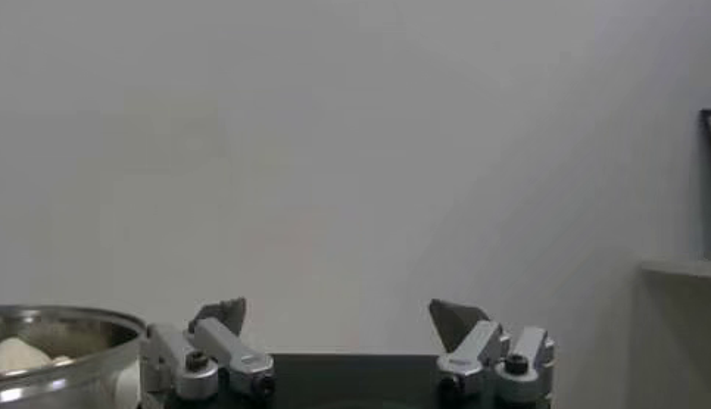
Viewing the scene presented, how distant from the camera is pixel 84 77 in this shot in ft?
2.175

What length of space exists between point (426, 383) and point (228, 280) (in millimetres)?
567

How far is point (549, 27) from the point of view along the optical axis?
0.808m

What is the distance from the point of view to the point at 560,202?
0.788 meters

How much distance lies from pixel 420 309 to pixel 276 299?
217 millimetres

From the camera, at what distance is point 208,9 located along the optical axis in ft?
2.298

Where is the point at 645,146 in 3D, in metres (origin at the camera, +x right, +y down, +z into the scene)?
(0.475, -0.096, 0.826)

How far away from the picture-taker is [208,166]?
0.688 m

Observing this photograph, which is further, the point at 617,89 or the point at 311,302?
the point at 617,89

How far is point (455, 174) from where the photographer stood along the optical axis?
760 mm

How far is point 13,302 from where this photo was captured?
628mm

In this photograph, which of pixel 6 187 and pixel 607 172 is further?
pixel 607 172

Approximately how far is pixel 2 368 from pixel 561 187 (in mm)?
769

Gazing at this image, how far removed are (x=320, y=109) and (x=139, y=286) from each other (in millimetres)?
366

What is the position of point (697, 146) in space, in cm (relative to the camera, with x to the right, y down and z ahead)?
(57.3, -9.8, 85.2)

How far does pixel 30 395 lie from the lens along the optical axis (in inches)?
11.58

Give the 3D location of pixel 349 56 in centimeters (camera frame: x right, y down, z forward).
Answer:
(-1.0, -22.6, 73.5)

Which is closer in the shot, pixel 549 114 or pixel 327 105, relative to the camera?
pixel 327 105

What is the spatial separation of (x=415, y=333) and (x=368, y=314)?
7.8 centimetres

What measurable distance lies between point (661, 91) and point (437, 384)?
2.869ft

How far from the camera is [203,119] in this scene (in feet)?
2.265
